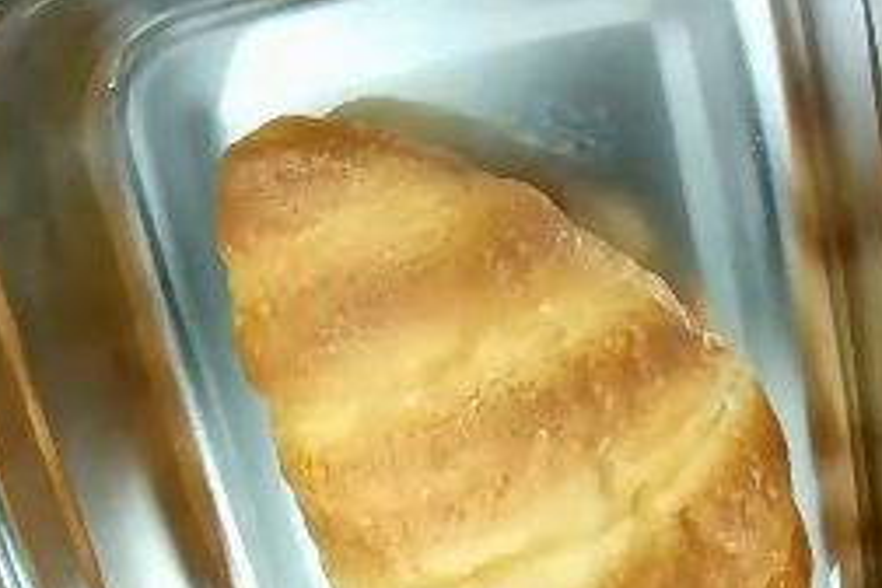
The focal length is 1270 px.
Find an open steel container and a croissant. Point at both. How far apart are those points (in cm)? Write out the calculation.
Open steel container: pixel (5, 187), depth ≈ 16.4 cm
Croissant: pixel (526, 484), depth ≈ 15.9 cm
Gap across the image ≈ 8.0 cm
Depth gap = 16.4 - 15.9 = 0.5 cm
Distance = √(gap across the image² + depth gap²) = √(8.0² + 0.5²) = 8.0 cm
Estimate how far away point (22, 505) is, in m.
0.164
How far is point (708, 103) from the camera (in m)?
0.182
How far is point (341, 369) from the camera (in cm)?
16.4
